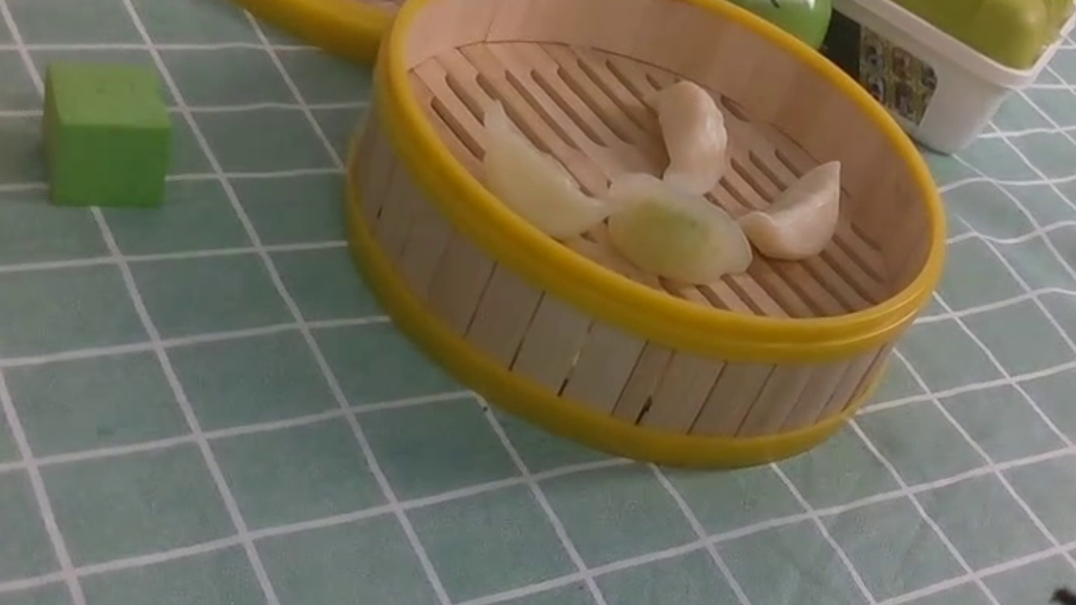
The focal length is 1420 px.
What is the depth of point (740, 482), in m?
0.51
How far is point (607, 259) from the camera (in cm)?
50.6
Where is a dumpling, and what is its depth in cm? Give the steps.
Position in the image: (672, 228)
Opposite edges: (608, 206), (748, 265)
Size in the image = √((748 - 608)² + (265 - 206)²) = 152 px
Physical size ≈ 5.7 cm
Depth = focal length · physical size / size in the image = 1420 · 5.7 / 152 = 53.2 cm
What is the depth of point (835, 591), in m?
0.48
